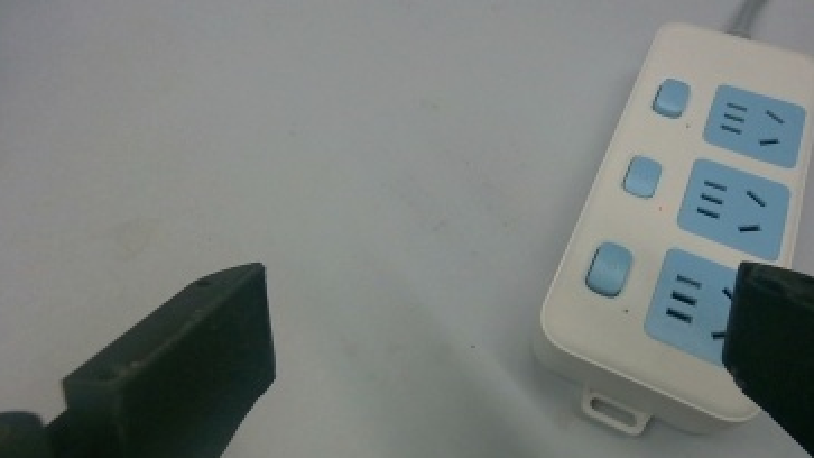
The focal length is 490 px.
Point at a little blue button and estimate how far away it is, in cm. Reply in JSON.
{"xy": [608, 270], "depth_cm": 15.9}
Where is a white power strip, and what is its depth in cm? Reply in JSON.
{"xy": [694, 200], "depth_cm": 17.2}
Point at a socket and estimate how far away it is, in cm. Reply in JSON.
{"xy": [734, 209], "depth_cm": 17.0}
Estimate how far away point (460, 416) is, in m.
0.168
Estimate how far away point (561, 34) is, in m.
0.258
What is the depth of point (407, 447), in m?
0.164
